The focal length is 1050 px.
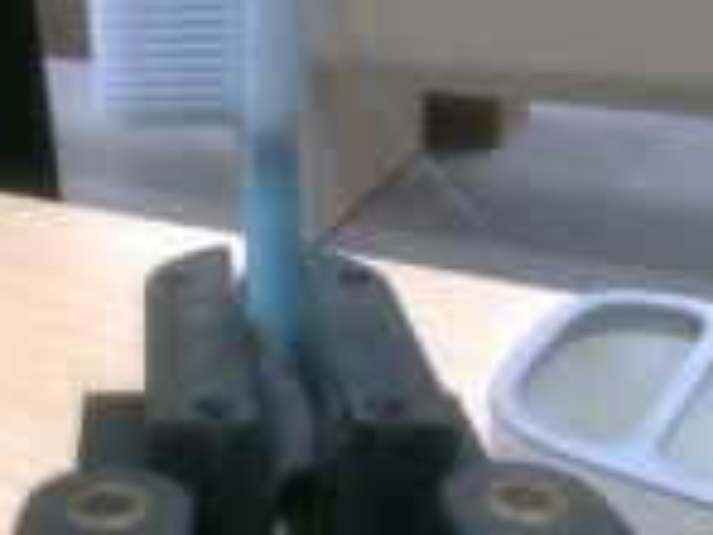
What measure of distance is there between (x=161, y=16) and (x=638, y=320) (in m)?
0.215

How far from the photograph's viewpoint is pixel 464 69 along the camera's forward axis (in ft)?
5.582

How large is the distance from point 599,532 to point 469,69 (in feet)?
5.470

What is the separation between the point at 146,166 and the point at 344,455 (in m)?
2.331

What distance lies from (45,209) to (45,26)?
4.855 feet

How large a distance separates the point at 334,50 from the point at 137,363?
137.1 centimetres

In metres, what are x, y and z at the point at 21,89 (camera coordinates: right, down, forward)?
(-0.508, -0.272, 1.531)

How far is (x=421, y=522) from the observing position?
79 millimetres

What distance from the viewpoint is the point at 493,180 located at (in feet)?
7.287

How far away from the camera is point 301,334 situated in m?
0.097

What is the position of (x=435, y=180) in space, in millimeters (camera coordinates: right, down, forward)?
(152, -178, 2216)

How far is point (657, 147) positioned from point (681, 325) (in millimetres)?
2177

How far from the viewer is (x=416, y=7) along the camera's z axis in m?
1.679

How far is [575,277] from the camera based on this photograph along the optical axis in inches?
73.70

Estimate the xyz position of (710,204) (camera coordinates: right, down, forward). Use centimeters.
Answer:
(64.7, -11.8, 211.3)

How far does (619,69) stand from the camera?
1613 mm

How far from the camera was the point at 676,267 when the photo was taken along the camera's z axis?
190.2cm

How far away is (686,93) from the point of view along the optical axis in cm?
159.8
